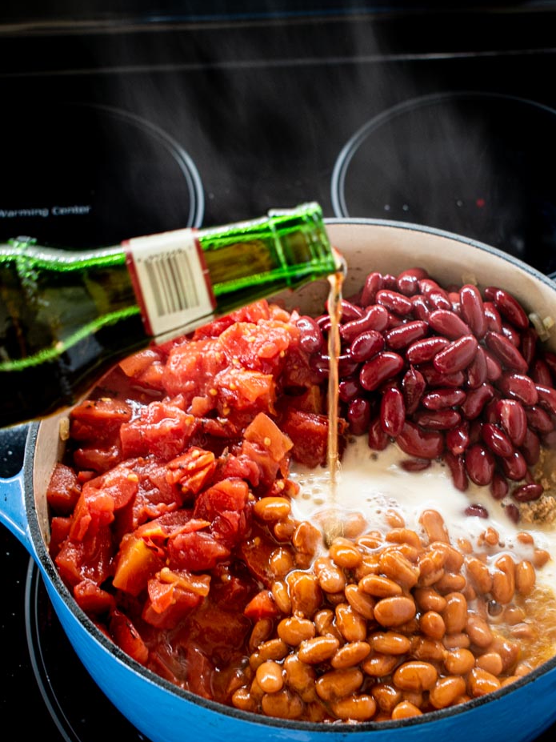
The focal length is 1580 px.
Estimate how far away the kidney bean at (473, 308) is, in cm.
78.7
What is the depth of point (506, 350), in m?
0.791
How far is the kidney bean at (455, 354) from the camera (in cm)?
77.5
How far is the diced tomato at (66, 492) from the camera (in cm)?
74.9
